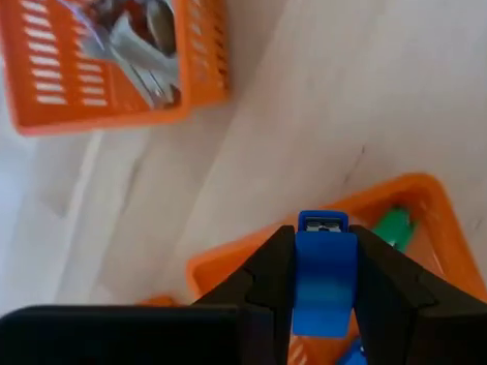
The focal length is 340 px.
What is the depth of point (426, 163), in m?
0.163
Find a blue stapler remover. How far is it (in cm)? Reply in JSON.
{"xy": [323, 272], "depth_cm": 8.5}
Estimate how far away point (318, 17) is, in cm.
16.9
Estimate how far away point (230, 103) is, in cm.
19.2
